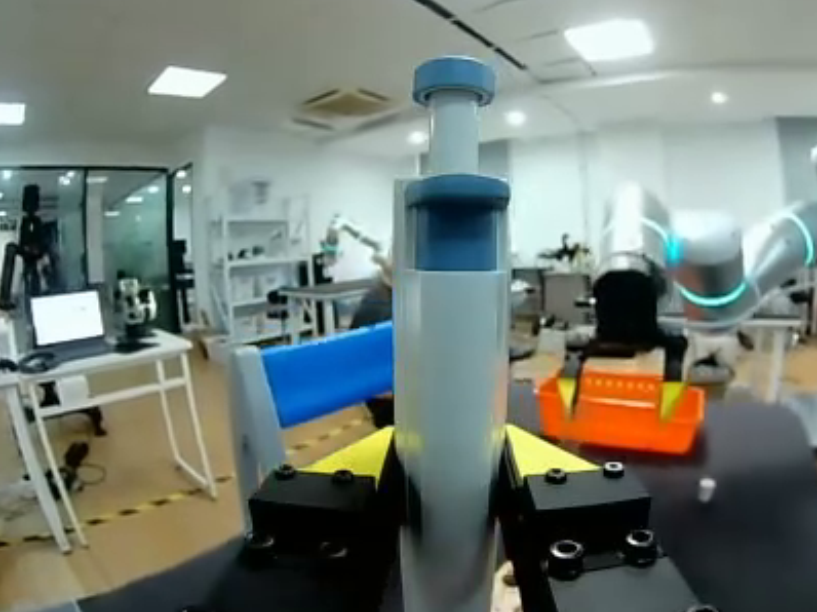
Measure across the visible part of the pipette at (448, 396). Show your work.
Actual span ~ 2.3 cm
Opposite edges: (395, 396), (506, 398)
Apparent span = sqrt((506 - 395)**2 + (398 - 396)**2) = 111 px
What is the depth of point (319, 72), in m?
3.401
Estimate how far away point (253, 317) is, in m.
4.418
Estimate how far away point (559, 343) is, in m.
3.825
